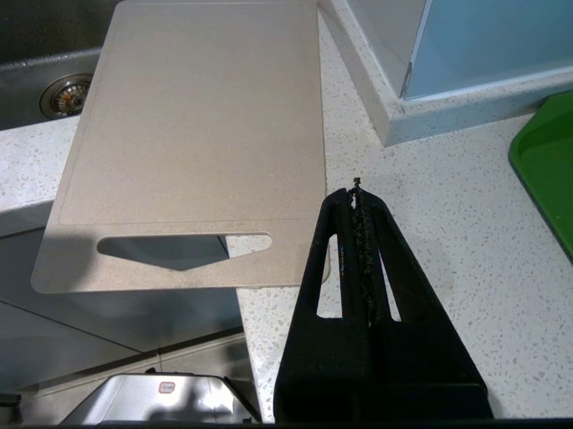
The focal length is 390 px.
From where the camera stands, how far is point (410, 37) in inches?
11.85

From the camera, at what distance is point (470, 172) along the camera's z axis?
0.362 metres

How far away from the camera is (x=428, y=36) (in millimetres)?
294

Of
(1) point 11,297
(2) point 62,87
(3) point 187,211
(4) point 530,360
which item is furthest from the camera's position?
(2) point 62,87

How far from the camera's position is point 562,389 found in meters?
0.264

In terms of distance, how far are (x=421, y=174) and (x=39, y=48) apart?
2.405ft

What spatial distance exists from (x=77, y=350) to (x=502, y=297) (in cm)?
80.1

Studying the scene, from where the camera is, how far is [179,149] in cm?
38.5

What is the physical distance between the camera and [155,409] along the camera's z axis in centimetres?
77.0

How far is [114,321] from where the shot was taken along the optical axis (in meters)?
0.721

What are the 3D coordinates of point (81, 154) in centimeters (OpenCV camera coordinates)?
(-19.8, -5.8, 38.9)

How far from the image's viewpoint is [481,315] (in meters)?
0.297

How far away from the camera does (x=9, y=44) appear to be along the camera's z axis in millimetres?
718

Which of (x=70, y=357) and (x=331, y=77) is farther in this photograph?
(x=70, y=357)

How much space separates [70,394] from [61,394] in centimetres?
2.1

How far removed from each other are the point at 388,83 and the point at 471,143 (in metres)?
0.106

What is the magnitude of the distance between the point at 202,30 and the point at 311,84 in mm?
155

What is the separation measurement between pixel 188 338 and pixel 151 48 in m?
0.676

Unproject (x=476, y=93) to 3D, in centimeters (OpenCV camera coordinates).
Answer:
(18.0, -11.6, 35.6)

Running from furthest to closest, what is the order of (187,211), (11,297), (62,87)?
(62,87)
(11,297)
(187,211)

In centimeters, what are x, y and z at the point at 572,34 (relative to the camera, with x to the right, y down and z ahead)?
(25.6, -16.1, 32.7)

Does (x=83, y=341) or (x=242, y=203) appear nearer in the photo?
(x=242, y=203)

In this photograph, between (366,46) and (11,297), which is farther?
(11,297)
